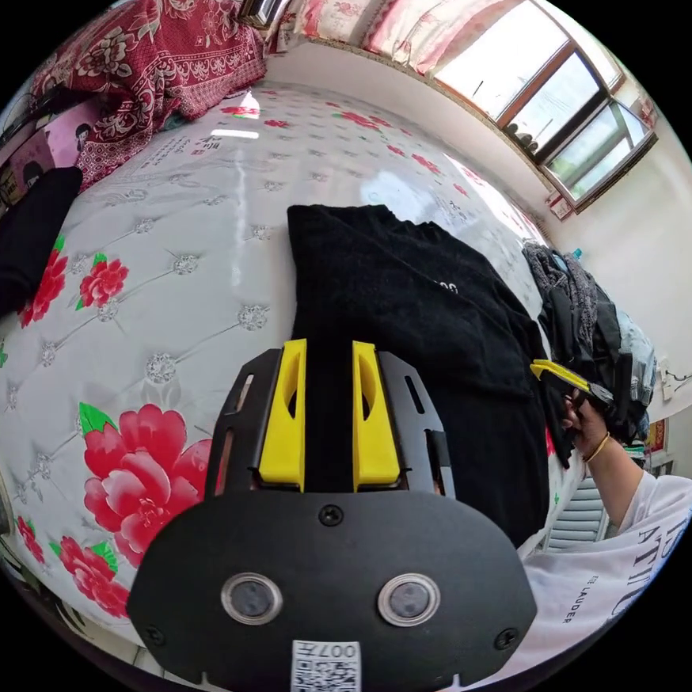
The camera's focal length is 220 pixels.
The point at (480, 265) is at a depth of 18.4 inches.
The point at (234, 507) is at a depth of 1.8 inches.
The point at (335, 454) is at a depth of 8.3 inches.
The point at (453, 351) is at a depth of 11.6 inches.
